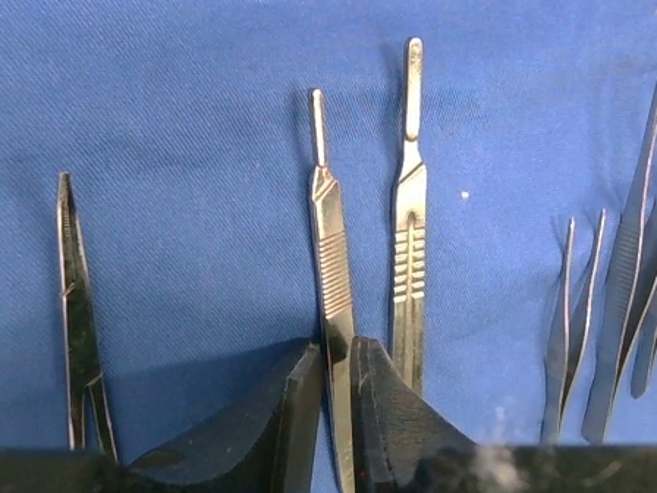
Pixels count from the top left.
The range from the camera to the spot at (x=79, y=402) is 11.9 centimetres.
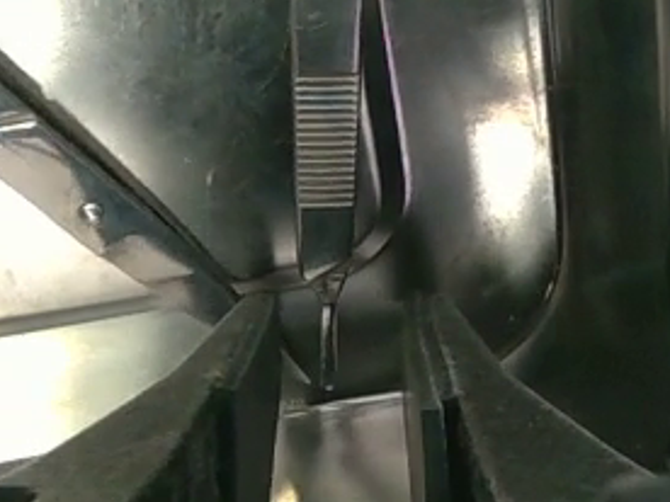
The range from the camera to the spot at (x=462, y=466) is 8.2 centimetres.
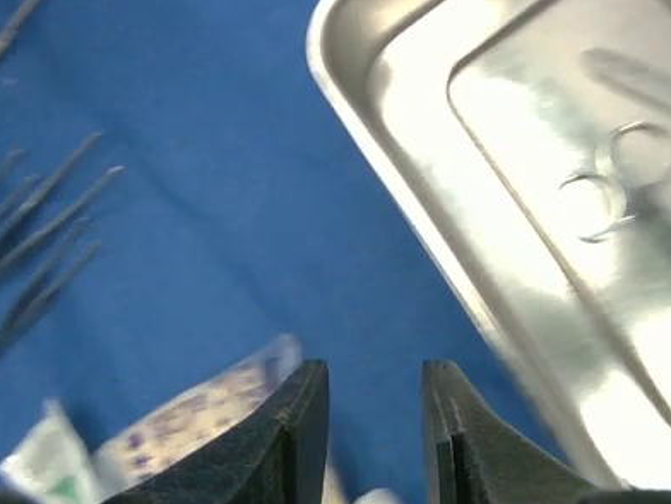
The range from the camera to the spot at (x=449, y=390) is 11.8 centimetres.
